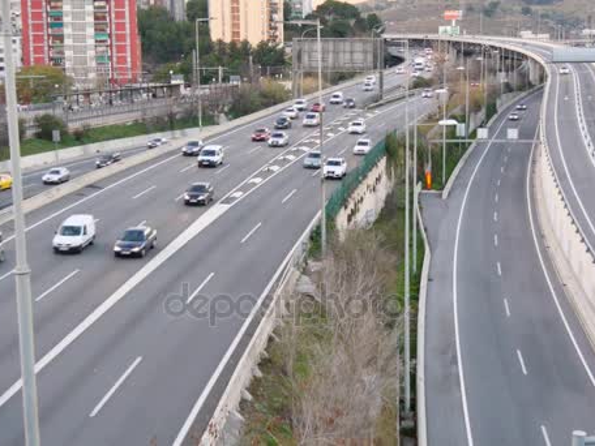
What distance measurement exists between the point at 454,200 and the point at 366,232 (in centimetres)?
2398

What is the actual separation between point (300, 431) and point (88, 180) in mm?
28979

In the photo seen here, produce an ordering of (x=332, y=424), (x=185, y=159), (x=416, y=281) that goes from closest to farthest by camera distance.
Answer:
(x=332, y=424) → (x=416, y=281) → (x=185, y=159)

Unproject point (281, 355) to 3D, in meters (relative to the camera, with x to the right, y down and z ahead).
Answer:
(-0.43, 3.46, 24.83)

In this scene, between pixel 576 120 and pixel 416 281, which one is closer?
pixel 416 281

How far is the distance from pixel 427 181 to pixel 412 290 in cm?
2547

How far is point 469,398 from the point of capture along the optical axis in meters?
28.6

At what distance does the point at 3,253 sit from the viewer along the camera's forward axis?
3291 centimetres

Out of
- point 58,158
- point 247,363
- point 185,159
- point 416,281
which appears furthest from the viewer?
point 58,158

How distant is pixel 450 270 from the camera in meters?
43.9

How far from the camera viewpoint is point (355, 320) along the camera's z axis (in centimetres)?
2506

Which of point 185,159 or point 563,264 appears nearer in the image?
point 563,264

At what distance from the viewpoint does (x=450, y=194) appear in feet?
206

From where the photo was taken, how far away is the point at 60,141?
7621cm

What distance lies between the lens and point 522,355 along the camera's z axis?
106ft

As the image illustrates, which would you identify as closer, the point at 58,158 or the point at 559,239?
the point at 559,239

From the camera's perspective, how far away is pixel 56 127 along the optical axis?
7577 cm

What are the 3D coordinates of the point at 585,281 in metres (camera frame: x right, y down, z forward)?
(11.52, 2.32, 38.13)

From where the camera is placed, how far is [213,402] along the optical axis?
20896 millimetres

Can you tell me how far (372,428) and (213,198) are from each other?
80.0 ft

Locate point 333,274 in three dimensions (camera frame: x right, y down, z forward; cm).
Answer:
(110, 158, 2923)

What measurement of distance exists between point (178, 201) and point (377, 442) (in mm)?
21833

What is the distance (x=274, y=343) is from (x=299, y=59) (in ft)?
129
